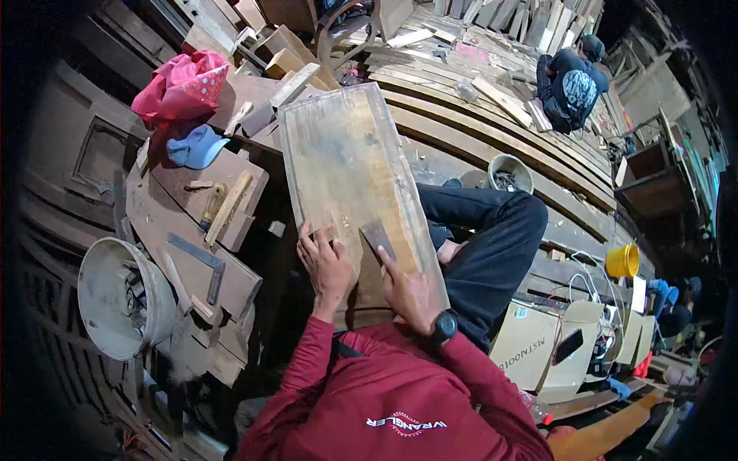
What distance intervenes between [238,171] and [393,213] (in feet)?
1.35

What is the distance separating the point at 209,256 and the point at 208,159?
11.07 inches

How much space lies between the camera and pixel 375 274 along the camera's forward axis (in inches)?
19.17

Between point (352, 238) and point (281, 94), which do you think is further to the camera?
point (281, 94)

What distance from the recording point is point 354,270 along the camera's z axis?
488 millimetres

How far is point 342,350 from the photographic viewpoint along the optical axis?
44.2 cm

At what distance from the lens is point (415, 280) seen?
0.41 m

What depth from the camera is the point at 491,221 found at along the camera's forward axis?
56.8 cm

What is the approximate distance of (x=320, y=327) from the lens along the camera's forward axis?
0.42m

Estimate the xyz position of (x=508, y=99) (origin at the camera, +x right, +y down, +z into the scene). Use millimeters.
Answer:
(934, -901, 1307)

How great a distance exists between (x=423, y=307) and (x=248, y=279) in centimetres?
38.0

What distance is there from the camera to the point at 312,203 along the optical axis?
1.640 feet

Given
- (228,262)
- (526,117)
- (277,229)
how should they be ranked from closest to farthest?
1. (228,262)
2. (277,229)
3. (526,117)

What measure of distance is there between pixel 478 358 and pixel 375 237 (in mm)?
324

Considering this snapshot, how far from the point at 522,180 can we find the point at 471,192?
0.83m

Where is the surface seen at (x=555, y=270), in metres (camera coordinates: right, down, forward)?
(0.759, 0.188, 0.781)

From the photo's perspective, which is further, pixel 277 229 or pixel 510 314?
pixel 277 229

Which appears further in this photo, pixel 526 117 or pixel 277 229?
pixel 526 117

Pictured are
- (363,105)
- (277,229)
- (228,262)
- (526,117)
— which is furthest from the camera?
(526,117)

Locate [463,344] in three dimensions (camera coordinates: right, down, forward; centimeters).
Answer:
(16.2, 22.2, 38.2)

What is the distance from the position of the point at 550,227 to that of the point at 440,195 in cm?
123.6

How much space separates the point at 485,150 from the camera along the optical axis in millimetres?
1343

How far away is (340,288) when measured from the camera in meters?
0.44
